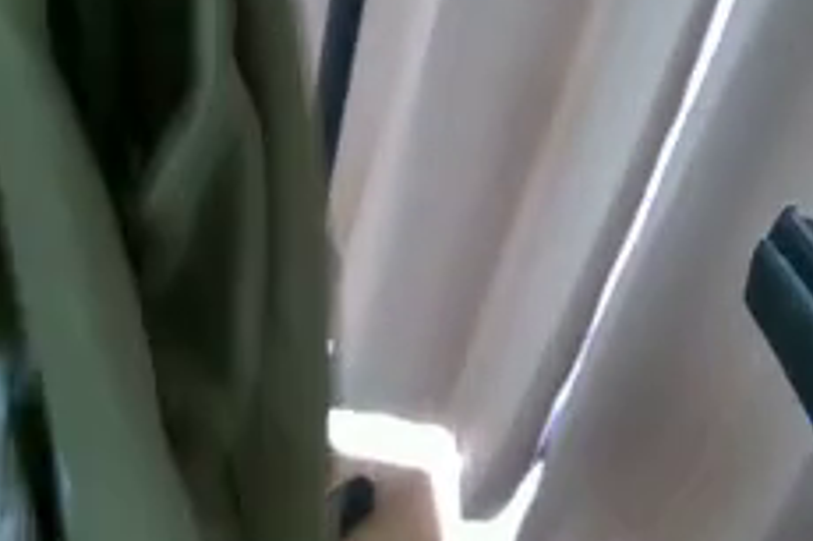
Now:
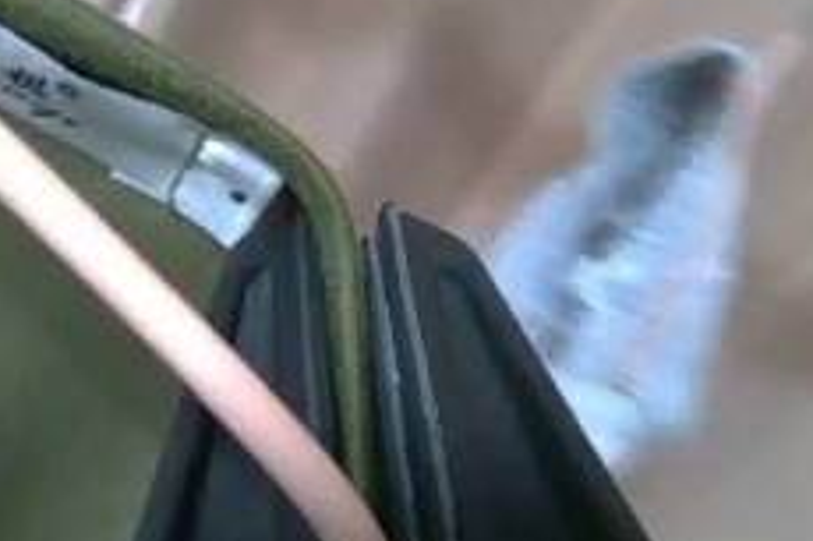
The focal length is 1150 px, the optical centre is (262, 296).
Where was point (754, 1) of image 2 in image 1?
out of view
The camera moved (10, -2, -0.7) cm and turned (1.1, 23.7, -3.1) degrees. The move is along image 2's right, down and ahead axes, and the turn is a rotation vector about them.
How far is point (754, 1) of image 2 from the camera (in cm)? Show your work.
Same point in image 1: out of view, so can't triangulate
Estimated depth ≈ 61.3 cm
